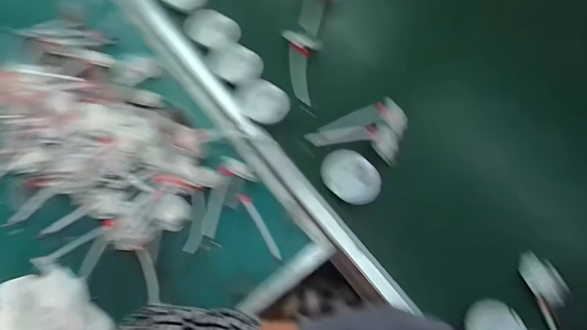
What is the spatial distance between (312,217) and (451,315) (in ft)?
1.082

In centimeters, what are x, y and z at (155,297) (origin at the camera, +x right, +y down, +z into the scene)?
(-19.7, 18.9, 49.5)

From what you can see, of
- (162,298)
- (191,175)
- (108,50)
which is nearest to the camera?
(162,298)

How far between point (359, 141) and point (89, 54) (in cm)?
50.4

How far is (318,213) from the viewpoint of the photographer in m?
0.549

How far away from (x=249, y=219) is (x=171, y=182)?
5.19 inches

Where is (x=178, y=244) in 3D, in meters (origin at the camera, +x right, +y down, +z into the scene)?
(-0.172, 0.119, 0.525)

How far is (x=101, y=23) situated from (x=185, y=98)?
0.240 meters

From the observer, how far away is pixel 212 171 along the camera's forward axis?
549 mm

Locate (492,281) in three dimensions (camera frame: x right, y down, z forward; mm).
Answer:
(312, 184, 587)

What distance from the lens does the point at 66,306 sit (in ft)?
1.508

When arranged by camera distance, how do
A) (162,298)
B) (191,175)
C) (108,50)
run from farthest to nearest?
(108,50) > (191,175) > (162,298)

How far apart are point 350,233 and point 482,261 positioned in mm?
231

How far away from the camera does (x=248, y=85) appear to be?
0.617m

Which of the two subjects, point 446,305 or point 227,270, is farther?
point 446,305

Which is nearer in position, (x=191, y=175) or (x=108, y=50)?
(x=191, y=175)

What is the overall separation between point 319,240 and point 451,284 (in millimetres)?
282

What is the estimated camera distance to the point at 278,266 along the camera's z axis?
527 mm

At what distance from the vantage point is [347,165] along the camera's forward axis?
576 mm

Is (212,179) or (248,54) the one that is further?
(248,54)

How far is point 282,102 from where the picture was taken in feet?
1.984

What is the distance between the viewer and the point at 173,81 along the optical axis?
0.616 meters

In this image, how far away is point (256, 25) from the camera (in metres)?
0.795
